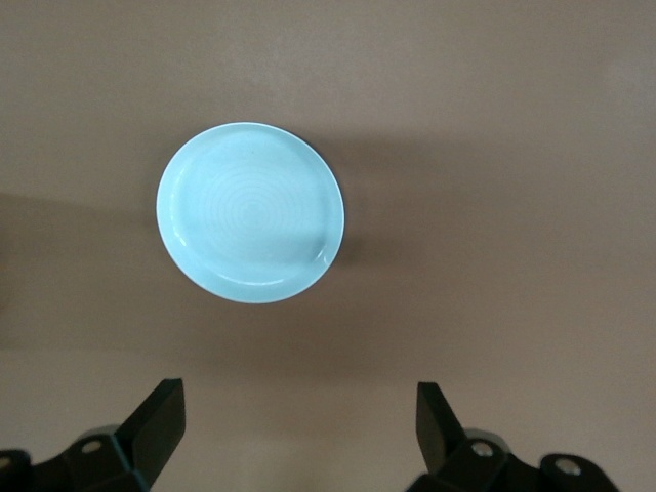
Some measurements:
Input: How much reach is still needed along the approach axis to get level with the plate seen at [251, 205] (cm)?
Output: ~25.2 centimeters
